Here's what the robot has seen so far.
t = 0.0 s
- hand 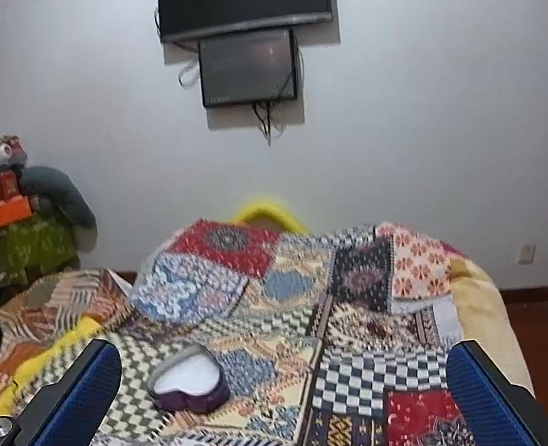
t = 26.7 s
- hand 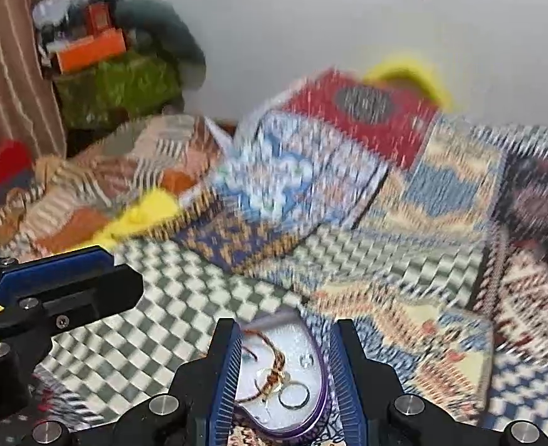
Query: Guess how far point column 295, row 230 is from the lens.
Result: It's roughly 18.9 in from the lens.
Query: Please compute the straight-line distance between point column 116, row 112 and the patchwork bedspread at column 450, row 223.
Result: My estimate is 43.0 in.
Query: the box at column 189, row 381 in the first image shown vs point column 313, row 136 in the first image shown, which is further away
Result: Point column 313, row 136 in the first image shown is deeper.
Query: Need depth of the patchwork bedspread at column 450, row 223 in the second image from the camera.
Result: It's 19.1 in away.
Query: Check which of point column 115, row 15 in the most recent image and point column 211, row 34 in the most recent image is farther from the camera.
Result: Point column 211, row 34 in the most recent image is farther.
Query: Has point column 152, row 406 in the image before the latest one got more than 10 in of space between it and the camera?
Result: Yes.
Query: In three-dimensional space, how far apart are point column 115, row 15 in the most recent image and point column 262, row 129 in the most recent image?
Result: 45.7 in or so.
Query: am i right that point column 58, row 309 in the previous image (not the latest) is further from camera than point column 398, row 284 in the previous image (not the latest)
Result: Yes.
